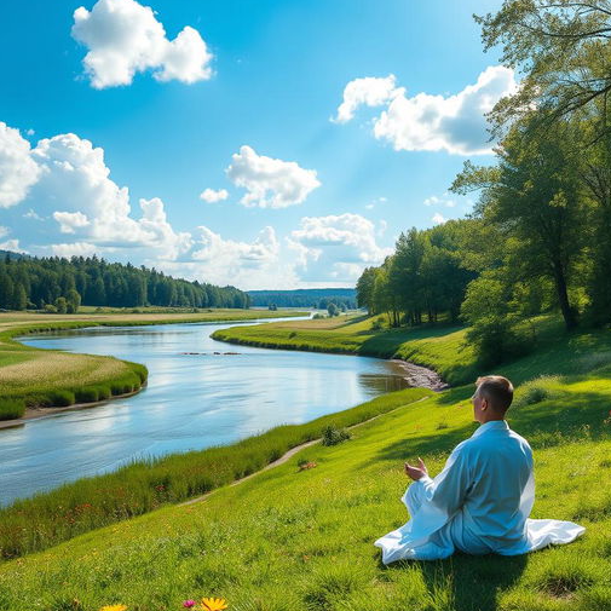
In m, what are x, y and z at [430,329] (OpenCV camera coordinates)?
(19.58, 3.87, 79.57)

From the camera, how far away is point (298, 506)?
9.91 m

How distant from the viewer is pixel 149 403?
39240mm

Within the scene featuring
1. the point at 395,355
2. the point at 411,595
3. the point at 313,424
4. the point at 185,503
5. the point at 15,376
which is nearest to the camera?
the point at 411,595

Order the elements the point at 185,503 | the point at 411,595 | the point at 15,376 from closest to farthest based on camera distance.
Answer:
the point at 411,595, the point at 185,503, the point at 15,376

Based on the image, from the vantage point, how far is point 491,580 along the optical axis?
512 cm

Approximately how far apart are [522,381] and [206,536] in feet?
87.0

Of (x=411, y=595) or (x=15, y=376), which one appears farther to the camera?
(x=15, y=376)

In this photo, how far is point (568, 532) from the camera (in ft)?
19.4

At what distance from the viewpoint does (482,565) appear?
17.7 ft

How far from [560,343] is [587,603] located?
3731cm

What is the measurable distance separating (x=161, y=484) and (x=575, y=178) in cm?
3385

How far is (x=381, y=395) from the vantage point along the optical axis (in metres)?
42.6

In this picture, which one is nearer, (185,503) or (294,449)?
(185,503)

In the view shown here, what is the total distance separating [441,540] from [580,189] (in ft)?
128

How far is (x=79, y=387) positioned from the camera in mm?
40626

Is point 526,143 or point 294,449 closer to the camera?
point 526,143

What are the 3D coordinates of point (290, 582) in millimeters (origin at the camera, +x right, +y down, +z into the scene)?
(-166, 3111, 5561)

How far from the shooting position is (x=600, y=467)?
905 cm

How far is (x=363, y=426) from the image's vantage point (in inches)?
1093

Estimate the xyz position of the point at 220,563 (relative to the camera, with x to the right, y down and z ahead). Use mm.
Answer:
(-1132, 3437, 6576)

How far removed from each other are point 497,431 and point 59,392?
39.6 m

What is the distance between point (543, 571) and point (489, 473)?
105 centimetres
